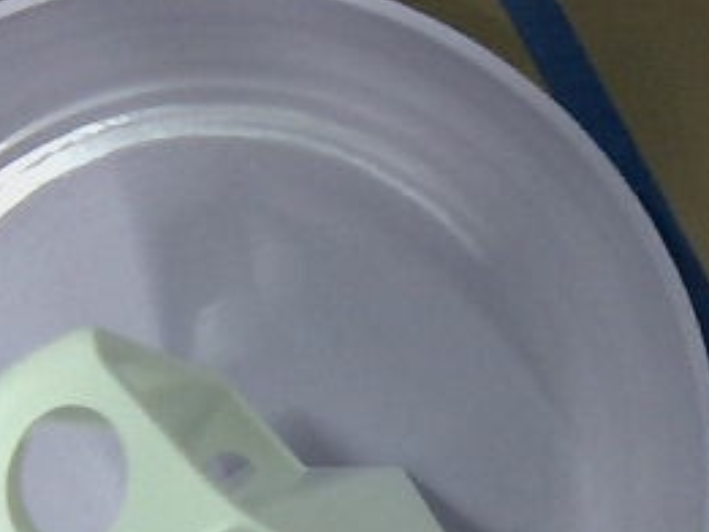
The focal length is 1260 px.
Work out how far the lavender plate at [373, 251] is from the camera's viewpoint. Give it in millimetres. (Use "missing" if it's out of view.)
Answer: 258
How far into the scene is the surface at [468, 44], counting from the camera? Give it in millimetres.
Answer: 237
